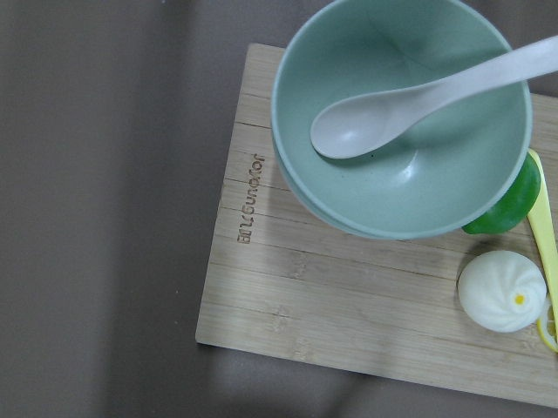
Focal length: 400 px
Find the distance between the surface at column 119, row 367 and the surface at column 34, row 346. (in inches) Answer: 2.9
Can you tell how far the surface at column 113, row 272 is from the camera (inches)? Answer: 13.1
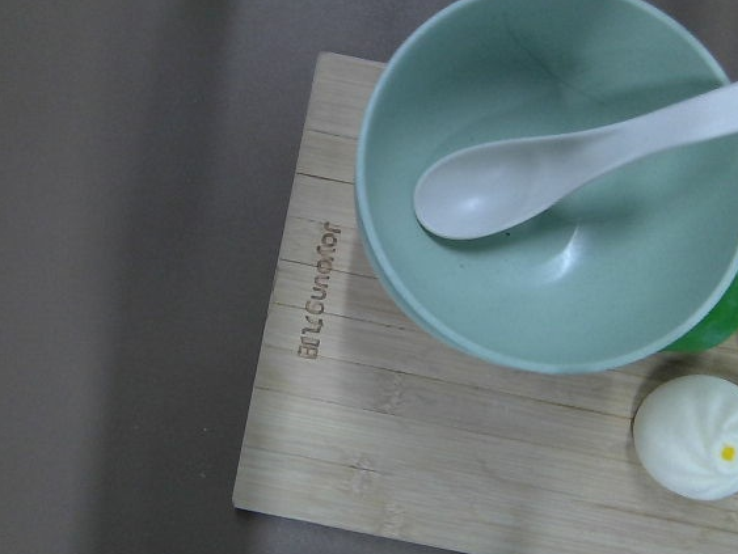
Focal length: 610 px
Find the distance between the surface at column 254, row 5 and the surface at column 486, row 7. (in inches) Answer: 6.2
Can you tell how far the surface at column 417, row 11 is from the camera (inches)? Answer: 12.6
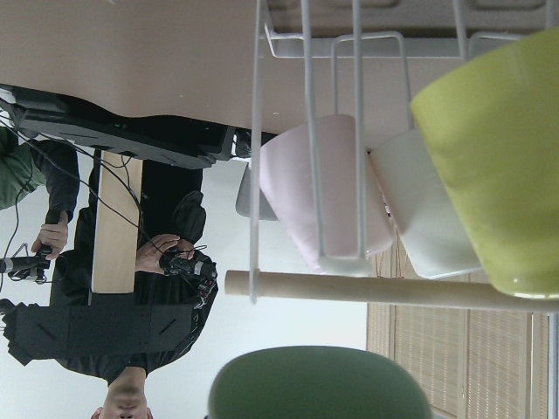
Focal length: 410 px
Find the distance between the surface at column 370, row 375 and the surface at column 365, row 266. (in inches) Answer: 2.1
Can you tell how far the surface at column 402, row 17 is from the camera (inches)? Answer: 10.2
